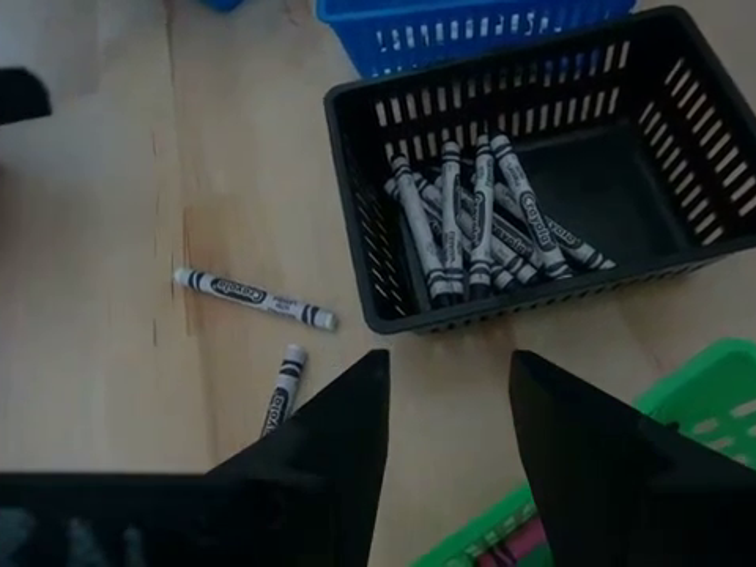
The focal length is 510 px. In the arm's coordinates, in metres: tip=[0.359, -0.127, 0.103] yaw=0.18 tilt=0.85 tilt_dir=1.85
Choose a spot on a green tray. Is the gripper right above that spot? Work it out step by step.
Green tray: pixel (739, 407)
Spot straight below the gripper: (467, 460)
Offset right in the picture ≈ 0.089 m
Offset up in the picture ≈ 0.008 m
Picture right, in the arm's axes = (cos(yaw), sin(yaw)) = (cos(0.18), sin(0.18)) = (0.984, 0.179)
Picture up, in the arm's axes = (-sin(yaw), cos(yaw)) = (-0.179, 0.984)
Move = offset right × picture right + offset up × picture up = 0.089 × (0.984, 0.179) + 0.008 × (-0.179, 0.984) = (0.086, 0.024) m
Target = tip + move = (0.359, -0.127) + (0.086, 0.024) = (0.445, -0.103) m
Distance to move = √(0.086² + 0.024²) = 0.089 m
Lined up (within 0.02 m)? 0.089 ≥ 0.02, so no
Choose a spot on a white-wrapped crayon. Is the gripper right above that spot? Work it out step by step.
White-wrapped crayon: pixel (438, 284)
Spot straight below the gripper: (467, 460)
Offset right in the picture ≈ -0.008 m
Offset up in the picture ≈ 0.063 m
Picture right, in the arm's axes = (cos(yaw), sin(yaw)) = (cos(0.18), sin(0.18)) = (0.984, 0.179)
Picture up, in the arm's axes = (-sin(yaw), cos(yaw)) = (-0.179, 0.984)
Move = offset right × picture right + offset up × picture up = -0.008 × (0.984, 0.179) + 0.063 × (-0.179, 0.984) = (-0.019, 0.061) m
Target = tip + move = (0.359, -0.127) + (-0.019, 0.061) = (0.340, -0.066) m
Distance to move = √((-0.019)² + 0.061²) = 0.064 m
Lined up (within 0.02 m)? 0.064 ≥ 0.02, so no
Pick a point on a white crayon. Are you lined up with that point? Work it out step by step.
White crayon: pixel (203, 282)
Spot straight below the gripper: (467, 460)
Offset right in the picture ≈ -0.118 m
Offset up in the picture ≈ 0.081 m
Picture right, in the arm's axes = (cos(yaw), sin(yaw)) = (cos(0.18), sin(0.18)) = (0.984, 0.179)
Picture up, in the arm's axes = (-sin(yaw), cos(yaw)) = (-0.179, 0.984)
Move = offset right × picture right + offset up × picture up = -0.118 × (0.984, 0.179) + 0.081 × (-0.179, 0.984) = (-0.131, 0.059) m
Target = tip + move = (0.359, -0.127) + (-0.131, 0.059) = (0.228, -0.068) m
Distance to move = √((-0.131)² + 0.059²) = 0.144 m
Lined up (within 0.02 m)? 0.144 ≥ 0.02, so no
